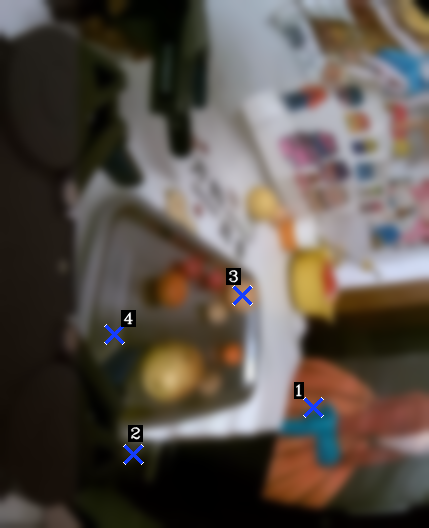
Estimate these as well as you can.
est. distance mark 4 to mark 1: 832 mm.
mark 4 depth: 189 mm.
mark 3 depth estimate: 326 mm.
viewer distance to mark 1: 709 mm.
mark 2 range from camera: 828 mm.
